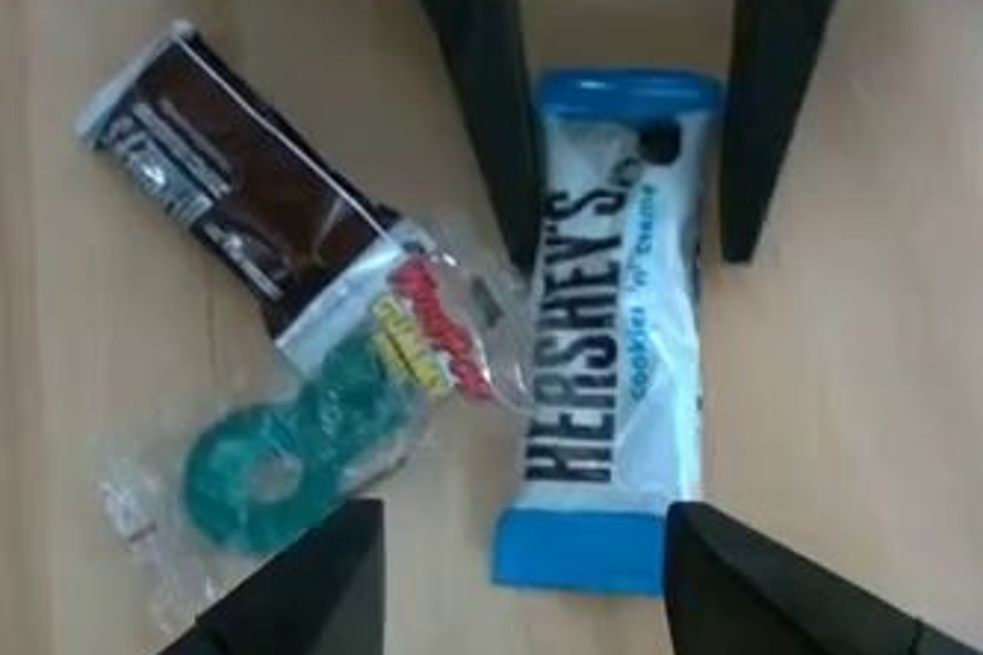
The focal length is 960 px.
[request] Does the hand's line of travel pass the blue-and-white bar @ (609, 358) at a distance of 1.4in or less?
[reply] Yes.
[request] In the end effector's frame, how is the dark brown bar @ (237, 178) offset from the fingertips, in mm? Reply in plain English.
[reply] Using the gripper's own axes, the move from the fingertips to the dark brown bar @ (237, 178) is 49mm left, 33mm up and 76mm forward.
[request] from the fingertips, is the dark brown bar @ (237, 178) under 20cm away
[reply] Yes.
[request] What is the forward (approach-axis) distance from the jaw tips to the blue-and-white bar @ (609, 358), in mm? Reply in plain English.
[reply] Along the gripper's pointing direction, the blue-and-white bar @ (609, 358) lies ahead of the fingertips by 47mm.
